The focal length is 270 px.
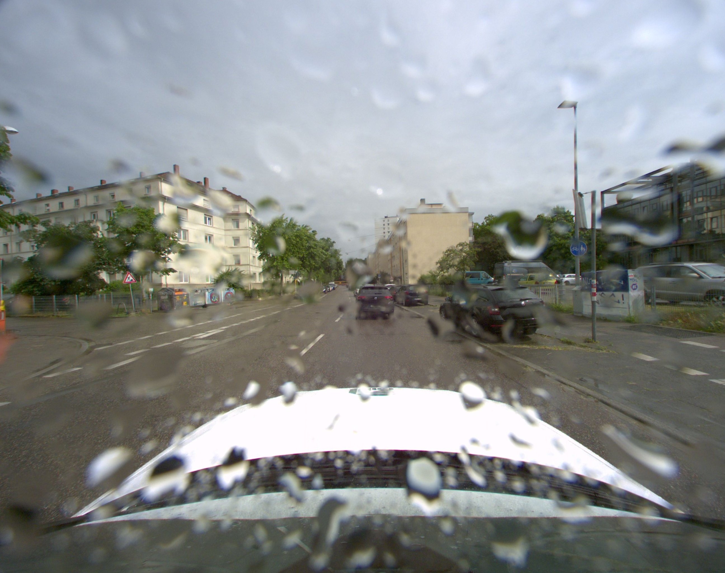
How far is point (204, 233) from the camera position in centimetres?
4206

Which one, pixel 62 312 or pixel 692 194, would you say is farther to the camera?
pixel 692 194

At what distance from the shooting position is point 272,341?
7741mm

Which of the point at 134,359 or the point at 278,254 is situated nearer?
the point at 134,359

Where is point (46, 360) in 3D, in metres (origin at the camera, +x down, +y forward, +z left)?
(1.76, 6.38, 7.55)

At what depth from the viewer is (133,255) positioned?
19577mm

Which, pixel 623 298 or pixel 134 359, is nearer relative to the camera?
pixel 134 359

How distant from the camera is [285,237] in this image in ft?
110

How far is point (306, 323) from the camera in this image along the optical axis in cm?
1074

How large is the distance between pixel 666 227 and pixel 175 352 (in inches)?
2370

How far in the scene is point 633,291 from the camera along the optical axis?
330 inches

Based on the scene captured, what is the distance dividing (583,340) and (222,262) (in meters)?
49.0

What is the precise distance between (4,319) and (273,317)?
29.8 feet

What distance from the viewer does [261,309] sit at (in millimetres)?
18160

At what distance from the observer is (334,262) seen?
5969 cm

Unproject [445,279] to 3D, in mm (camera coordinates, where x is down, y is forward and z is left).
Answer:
(-600, 30476, -8804)

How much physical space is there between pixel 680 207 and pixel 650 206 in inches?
136

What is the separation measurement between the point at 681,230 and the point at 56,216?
306ft

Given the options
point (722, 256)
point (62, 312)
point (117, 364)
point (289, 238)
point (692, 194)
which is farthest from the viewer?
point (692, 194)

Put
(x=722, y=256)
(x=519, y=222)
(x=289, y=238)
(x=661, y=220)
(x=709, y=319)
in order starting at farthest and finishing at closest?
(x=519, y=222) → (x=661, y=220) → (x=289, y=238) → (x=722, y=256) → (x=709, y=319)

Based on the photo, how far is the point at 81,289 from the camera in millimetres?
22830

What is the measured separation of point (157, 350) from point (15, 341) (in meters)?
7.54

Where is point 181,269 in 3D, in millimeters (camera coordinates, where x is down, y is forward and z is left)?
(-2087, 38413, 26270)
